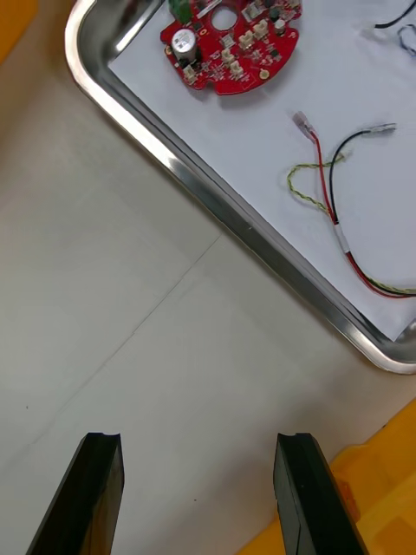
distance camera the surface at x=141, y=499
Give it in millimetres.
Around 303 mm

the camera and the surface at x=328, y=248 more than 120 mm apart? Return a boolean.
True

Depth of the surface at x=113, y=140 from the viewer? Give it in millimetres.
Around 252 mm

From this vantage point, how far off is the surface at x=185, y=224? Give it in millimetres.
Around 261 mm

What's the depth to the surface at x=47, y=115? Give it in millimetres.
Around 251 mm

Which is nearer to us in this shot, the surface at x=256, y=34 or the surface at x=309, y=373?
The surface at x=256, y=34

